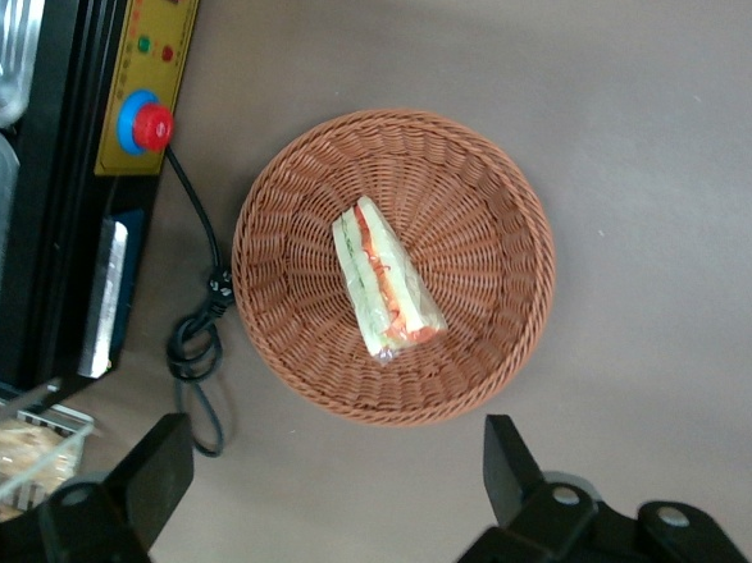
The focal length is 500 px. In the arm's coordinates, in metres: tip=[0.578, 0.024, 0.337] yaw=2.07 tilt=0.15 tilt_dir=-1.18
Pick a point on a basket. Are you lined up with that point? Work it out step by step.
Basket: pixel (461, 207)
Spot straight below the gripper: (407, 282)
Offset right in the picture ≈ 0.043 m
Offset up in the picture ≈ 0.056 m
Picture right, in the arm's axes = (cos(yaw), sin(yaw)) = (cos(2.07), sin(2.07)) = (-0.479, 0.878)
Picture up, in the arm's axes = (-sin(yaw), cos(yaw)) = (-0.878, -0.479)
Move = offset right × picture right + offset up × picture up = 0.043 × (-0.479, 0.878) + 0.056 × (-0.878, -0.479) = (-0.070, 0.011) m
Goal = tip + move = (0.578, 0.024) + (-0.070, 0.011) = (0.508, 0.035) m
Distance to move = √((-0.070)² + 0.011²) = 0.071 m
Lined up (within 0.02 m)? 0.071 ≥ 0.02, so no
